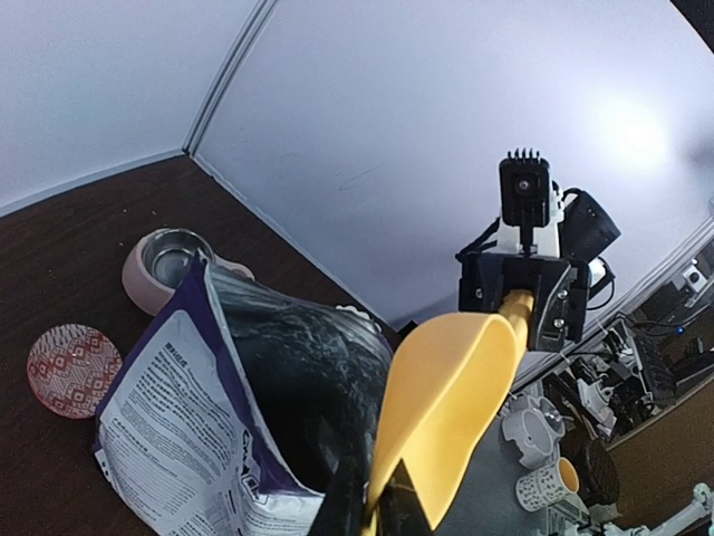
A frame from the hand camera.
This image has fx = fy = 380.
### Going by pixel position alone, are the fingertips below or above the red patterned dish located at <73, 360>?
Below

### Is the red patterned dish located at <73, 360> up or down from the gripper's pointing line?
Down

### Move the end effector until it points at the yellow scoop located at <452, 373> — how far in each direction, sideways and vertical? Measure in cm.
Right: 2.3 cm; up: 2.1 cm

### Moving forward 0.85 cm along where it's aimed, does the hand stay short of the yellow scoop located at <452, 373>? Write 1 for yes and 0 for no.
1

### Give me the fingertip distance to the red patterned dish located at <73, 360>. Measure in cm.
Around 44.7 cm

